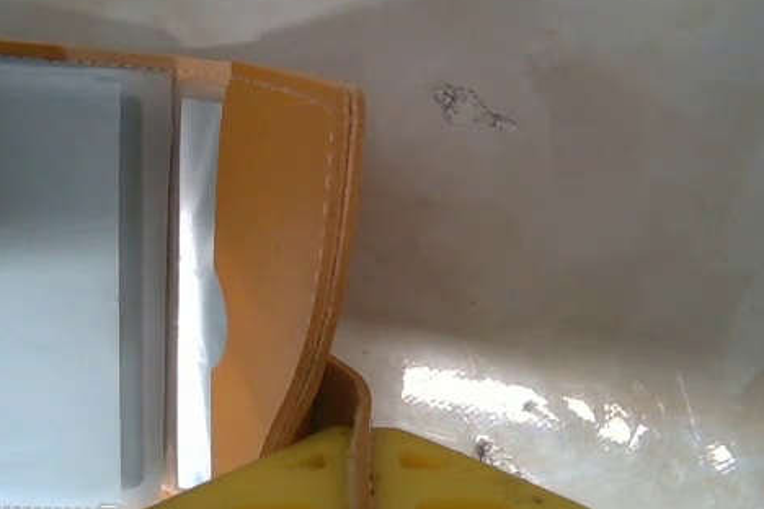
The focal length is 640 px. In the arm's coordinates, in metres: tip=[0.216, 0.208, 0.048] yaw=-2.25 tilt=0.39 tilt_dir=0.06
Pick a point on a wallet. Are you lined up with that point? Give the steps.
Wallet: pixel (284, 198)
Going straight down, the gripper lands at: (417, 357)
Gap right in the image ~ -0.020 m
Gap up in the image ~ 0.036 m
Image right, in the arm's axes = (cos(yaw), sin(yaw)) = (cos(-2.25), sin(-2.25)) = (-0.628, -0.778)
Image up, in the arm's axes = (-sin(yaw), cos(yaw)) = (0.778, -0.628)
Move = gap right * image right + gap up * image up = -0.020 * (-0.628, -0.778) + 0.036 * (0.778, -0.628) = (0.041, -0.007) m
New position = tip + move = (0.216, 0.208) + (0.041, -0.007) = (0.257, 0.201) m
Distance to move = sqrt(0.041**2 + (-0.007)**2) = 0.042 m
Lined up (within 0.02 m)? 0.042 >= 0.02, so no
